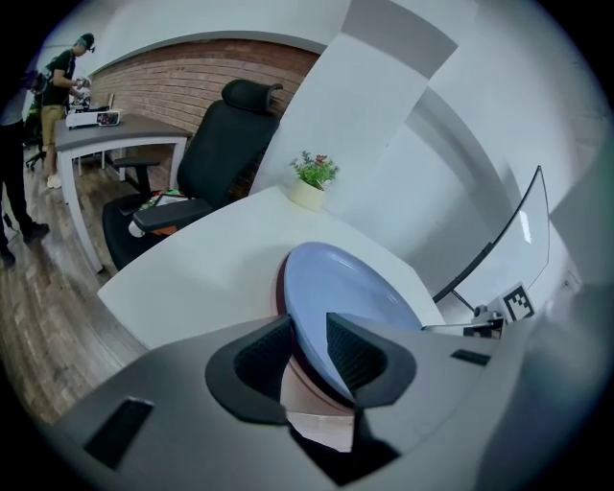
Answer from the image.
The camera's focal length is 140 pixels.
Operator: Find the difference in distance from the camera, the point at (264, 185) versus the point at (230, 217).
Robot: About 13.7 in
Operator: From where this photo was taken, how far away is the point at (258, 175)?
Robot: About 22.9 in
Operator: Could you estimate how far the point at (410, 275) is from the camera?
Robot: About 22.6 in
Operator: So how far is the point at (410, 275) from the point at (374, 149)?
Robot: About 21.9 in
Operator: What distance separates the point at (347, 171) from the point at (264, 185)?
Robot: About 14.1 in
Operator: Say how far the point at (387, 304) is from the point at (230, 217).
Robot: About 12.8 in
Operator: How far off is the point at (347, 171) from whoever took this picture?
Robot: About 20.4 in
